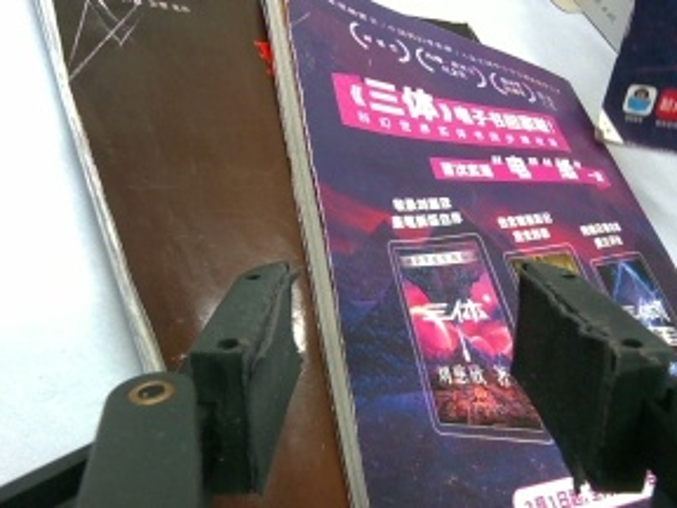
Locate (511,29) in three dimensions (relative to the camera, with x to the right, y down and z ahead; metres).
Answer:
(0.108, -0.139, 0.312)

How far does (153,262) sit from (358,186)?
0.215 feet

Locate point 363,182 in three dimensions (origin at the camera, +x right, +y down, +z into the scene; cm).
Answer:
(0.8, -2.3, 16.2)

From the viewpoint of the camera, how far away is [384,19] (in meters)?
0.21

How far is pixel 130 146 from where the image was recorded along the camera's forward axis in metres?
0.14

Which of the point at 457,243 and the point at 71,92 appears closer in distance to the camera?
the point at 71,92

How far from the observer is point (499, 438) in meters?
0.14

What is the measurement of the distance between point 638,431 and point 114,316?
10.9 centimetres

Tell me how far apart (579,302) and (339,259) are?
0.07m

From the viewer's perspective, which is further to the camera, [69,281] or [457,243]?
[457,243]

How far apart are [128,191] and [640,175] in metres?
0.28

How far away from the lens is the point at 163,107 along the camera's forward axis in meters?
0.15

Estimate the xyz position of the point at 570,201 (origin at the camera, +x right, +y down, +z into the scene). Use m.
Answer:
(0.099, -0.023, 0.212)

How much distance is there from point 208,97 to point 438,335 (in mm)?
102

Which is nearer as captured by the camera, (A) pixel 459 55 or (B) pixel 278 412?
(B) pixel 278 412

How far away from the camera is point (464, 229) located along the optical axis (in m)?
0.17

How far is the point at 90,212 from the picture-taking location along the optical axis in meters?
0.13

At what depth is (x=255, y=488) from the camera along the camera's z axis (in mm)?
72

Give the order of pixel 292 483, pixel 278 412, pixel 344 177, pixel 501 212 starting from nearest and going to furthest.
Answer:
pixel 278 412 < pixel 292 483 < pixel 344 177 < pixel 501 212

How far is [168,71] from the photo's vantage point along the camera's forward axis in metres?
0.16

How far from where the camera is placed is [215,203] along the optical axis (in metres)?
0.14

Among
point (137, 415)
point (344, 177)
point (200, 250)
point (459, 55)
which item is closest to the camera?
point (137, 415)

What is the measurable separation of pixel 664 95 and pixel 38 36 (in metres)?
0.26
